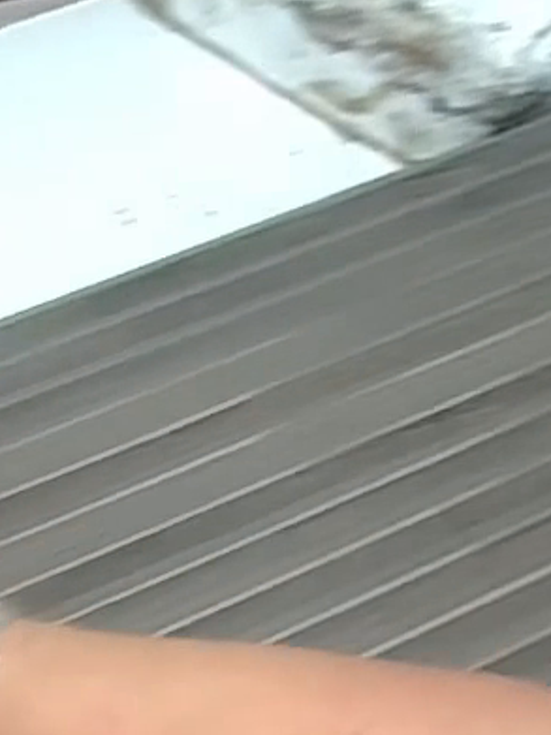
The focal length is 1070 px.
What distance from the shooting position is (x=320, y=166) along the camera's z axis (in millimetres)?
600

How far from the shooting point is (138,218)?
0.58m

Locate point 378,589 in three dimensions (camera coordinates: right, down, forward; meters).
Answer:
(0.038, 0.082, 0.392)

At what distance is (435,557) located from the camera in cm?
39.9

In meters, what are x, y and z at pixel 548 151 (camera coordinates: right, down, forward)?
(0.128, -0.100, 0.535)

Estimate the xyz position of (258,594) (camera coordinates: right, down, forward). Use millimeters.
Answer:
(-6, 84, 388)

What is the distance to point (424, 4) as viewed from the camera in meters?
0.54

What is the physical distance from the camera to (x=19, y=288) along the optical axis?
55.3 cm

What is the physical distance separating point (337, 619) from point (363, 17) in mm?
316

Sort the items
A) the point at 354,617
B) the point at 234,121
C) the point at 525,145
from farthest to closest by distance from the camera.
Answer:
the point at 234,121 → the point at 525,145 → the point at 354,617

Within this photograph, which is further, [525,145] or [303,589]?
[525,145]

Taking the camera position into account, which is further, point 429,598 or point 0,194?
point 0,194

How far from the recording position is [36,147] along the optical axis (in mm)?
601

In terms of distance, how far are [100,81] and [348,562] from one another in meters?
0.36

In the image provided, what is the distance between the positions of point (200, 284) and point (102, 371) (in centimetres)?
6.0

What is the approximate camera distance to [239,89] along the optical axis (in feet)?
2.07

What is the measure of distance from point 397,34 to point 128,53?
0.565 ft

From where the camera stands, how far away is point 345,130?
2.021 feet

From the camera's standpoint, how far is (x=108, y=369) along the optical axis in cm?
44.5

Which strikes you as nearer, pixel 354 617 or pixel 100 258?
pixel 354 617

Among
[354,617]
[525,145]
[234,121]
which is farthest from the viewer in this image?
[234,121]

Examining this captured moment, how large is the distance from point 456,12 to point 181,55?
178 mm

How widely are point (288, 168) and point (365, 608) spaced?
0.948ft
